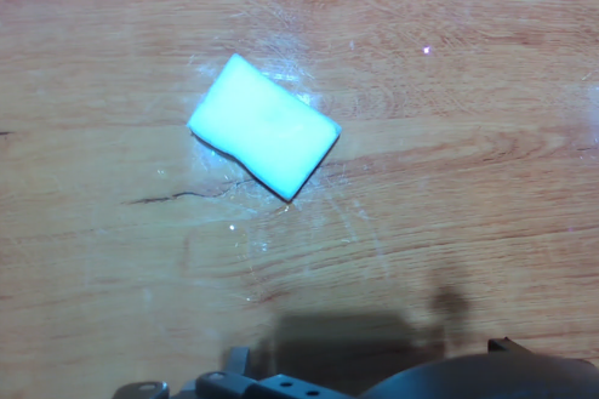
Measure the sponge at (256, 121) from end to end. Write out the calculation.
Actual size ≈ 9.4 cm
Edge pixels: (211, 89), (316, 165)
Apparent size = √((316 − 211)² + (165 − 89)²) = 130 px
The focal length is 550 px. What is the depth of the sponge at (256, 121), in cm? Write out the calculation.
Depth = focal length × actual size / apparent size = 550 × 9.4 / 130 = 39.8 cm
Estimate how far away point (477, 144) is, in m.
0.425
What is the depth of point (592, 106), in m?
0.425
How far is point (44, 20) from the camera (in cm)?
42.3
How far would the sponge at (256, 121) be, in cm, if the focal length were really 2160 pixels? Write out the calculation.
Depth = focal length × actual size / apparent size = 2160 × 9.4 / 130 = 156.2 cm
